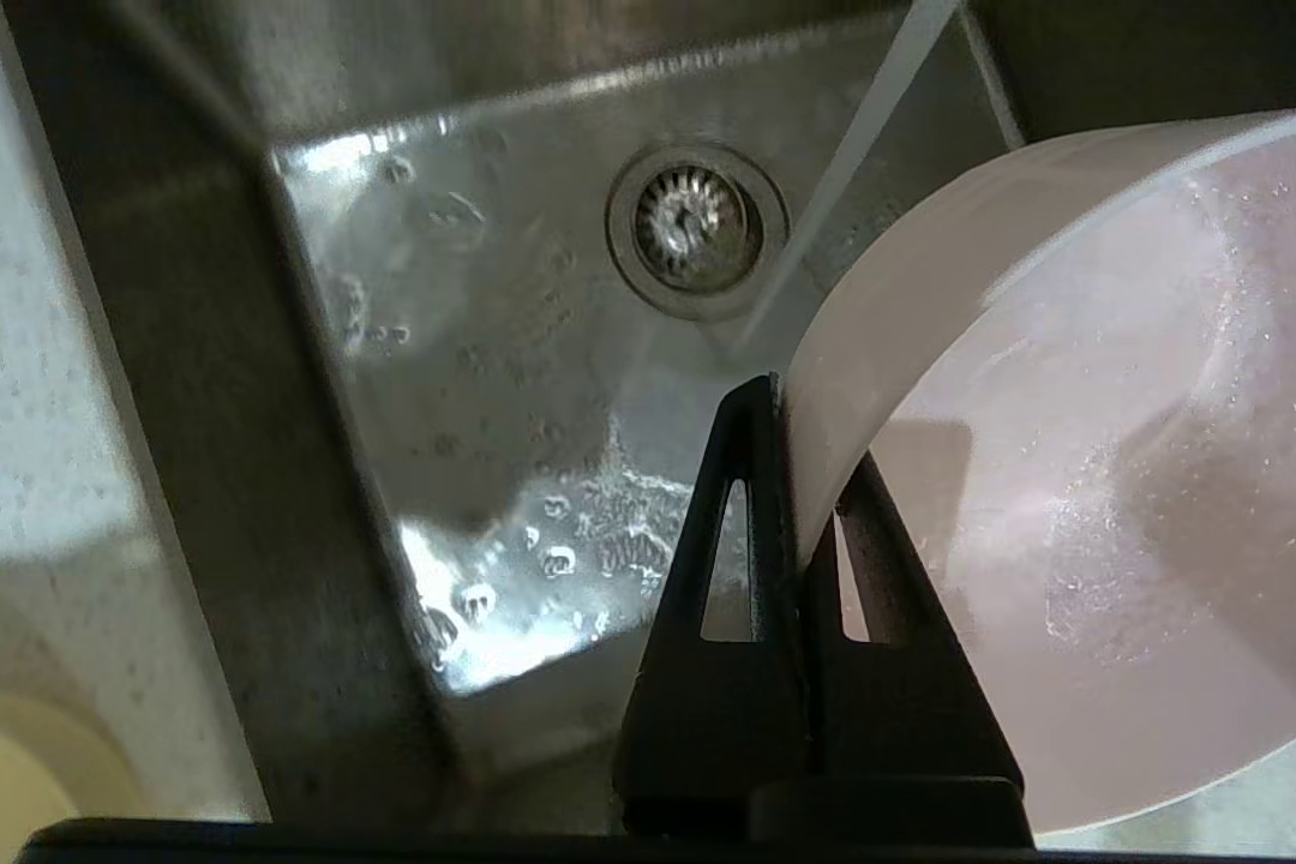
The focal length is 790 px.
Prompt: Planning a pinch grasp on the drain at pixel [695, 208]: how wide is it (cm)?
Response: 10.8 cm

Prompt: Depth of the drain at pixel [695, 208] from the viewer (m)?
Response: 0.501 m

